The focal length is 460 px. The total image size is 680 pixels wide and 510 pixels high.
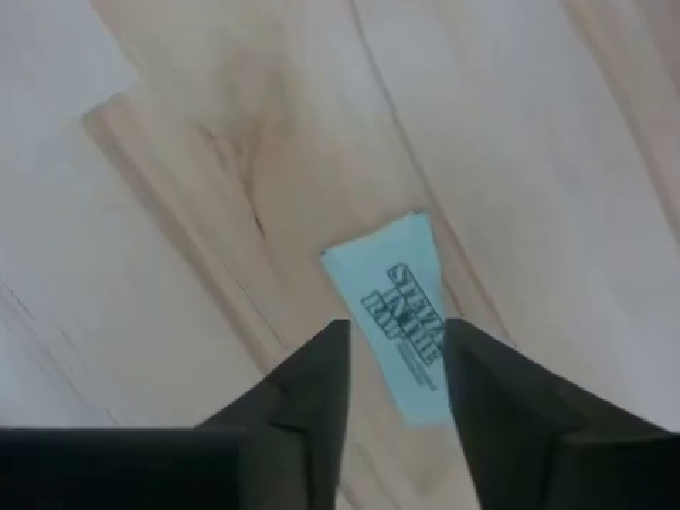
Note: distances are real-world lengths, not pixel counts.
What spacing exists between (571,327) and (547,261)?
0.023 metres

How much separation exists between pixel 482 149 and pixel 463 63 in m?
0.025

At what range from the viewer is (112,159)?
0.424ft

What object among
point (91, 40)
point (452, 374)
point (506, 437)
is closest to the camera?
point (506, 437)

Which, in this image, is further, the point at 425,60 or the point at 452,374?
the point at 425,60

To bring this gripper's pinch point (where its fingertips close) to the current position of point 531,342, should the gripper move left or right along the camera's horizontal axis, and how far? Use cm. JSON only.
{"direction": "right", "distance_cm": 4.7}

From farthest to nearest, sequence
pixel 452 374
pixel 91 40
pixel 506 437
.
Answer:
pixel 91 40
pixel 452 374
pixel 506 437

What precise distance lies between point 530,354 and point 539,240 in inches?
1.44

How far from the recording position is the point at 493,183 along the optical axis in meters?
0.134

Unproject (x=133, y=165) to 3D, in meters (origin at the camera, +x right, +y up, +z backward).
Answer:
(-0.058, 0.025, -0.130)

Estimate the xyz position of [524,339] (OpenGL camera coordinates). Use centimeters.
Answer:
(5.8, -2.6, -14.2)

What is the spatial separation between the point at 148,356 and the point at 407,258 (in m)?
0.083

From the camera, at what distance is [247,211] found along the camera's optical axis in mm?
133

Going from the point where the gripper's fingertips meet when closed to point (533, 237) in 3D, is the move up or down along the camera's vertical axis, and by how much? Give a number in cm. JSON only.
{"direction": "up", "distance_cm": 2.4}

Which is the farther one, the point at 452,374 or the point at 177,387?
the point at 177,387

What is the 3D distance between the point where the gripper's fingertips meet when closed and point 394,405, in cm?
4.6

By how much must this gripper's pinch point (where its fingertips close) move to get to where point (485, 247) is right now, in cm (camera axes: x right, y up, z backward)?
(3.0, 2.1, -2.8)

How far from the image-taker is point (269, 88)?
0.128m

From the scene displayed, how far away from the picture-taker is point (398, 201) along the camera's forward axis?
134mm

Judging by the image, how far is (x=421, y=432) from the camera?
146 millimetres

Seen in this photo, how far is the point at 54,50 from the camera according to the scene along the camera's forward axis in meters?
0.124

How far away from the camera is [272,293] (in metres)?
0.137

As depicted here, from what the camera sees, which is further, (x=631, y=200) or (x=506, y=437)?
(x=631, y=200)

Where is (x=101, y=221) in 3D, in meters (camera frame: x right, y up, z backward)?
(-0.068, 0.009, -0.132)

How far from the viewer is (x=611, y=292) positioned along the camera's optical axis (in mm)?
140

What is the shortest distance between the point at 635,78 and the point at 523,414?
115 millimetres

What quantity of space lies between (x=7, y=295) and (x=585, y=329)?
0.174 m
